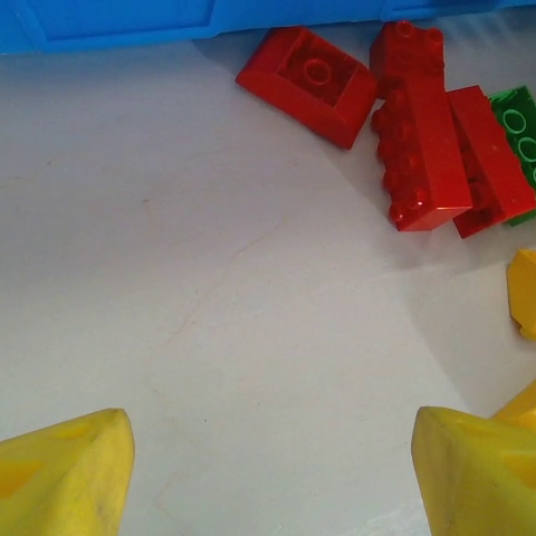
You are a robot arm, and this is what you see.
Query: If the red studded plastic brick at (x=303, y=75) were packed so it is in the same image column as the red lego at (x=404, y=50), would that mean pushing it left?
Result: No.
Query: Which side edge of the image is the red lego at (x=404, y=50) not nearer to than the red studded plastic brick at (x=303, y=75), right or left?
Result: Left.
